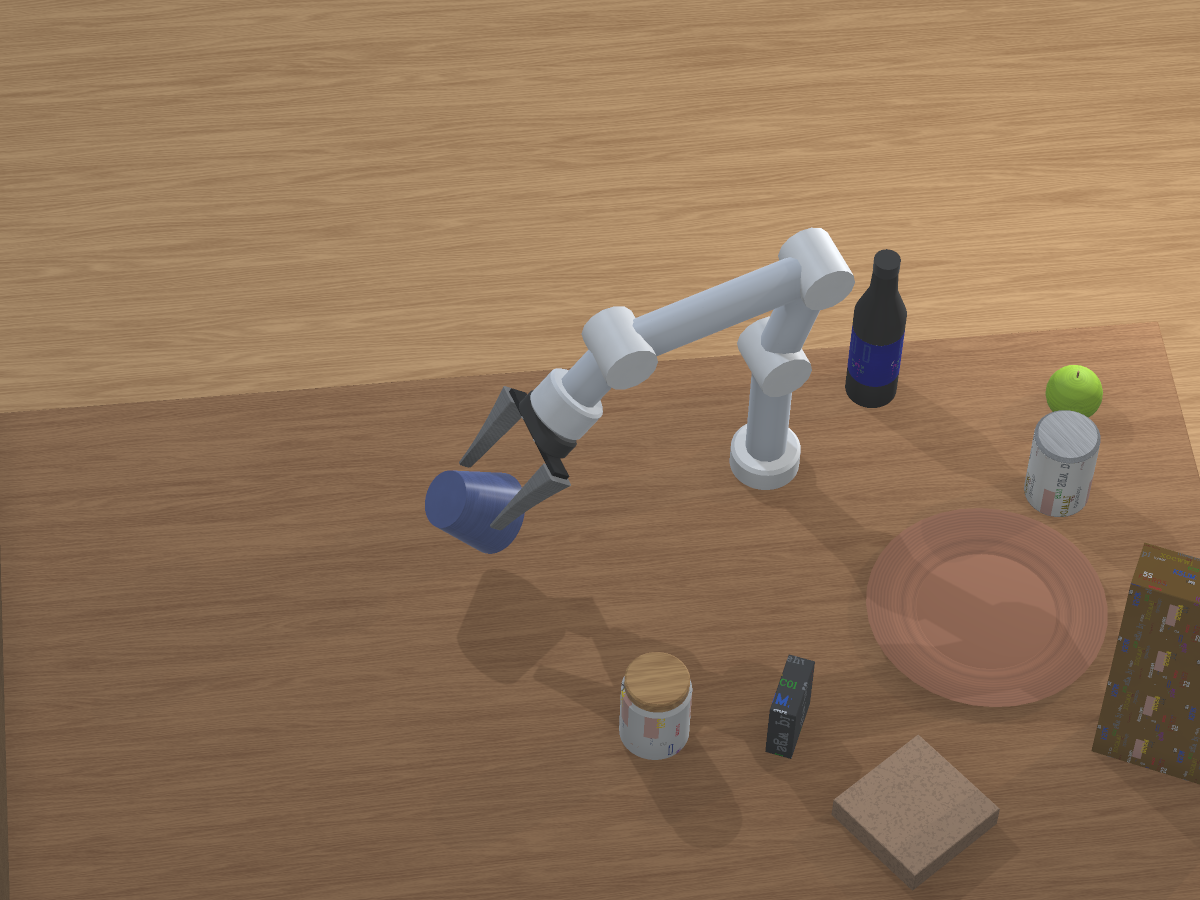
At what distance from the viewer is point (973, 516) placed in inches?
166.11

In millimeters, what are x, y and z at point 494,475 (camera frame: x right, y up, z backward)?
(-115, -28, -4098)

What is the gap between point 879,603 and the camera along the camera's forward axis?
4.145 meters

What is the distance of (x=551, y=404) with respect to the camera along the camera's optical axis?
3.995 metres

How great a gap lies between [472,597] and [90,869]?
0.530 m

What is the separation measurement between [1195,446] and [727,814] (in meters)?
1.397

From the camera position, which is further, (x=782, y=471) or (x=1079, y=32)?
(x=1079, y=32)

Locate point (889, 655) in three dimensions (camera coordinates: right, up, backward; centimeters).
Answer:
(31.7, -22.5, -410.1)

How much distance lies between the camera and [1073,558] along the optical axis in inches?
164.86

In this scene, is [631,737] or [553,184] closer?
[631,737]

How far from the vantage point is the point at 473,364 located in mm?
5203

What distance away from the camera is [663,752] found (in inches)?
158.01

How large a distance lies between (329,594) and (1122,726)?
0.882 m

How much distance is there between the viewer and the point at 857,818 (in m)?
3.954

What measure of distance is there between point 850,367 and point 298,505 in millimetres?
651

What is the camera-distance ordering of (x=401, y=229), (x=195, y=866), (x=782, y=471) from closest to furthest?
(x=195, y=866)
(x=782, y=471)
(x=401, y=229)

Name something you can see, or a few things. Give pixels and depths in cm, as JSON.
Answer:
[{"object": "bottle", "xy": [877, 336], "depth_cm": 422.2}, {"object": "jar", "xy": [655, 706], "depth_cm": 394.6}]

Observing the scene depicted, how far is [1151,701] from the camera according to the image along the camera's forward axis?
155.12 inches
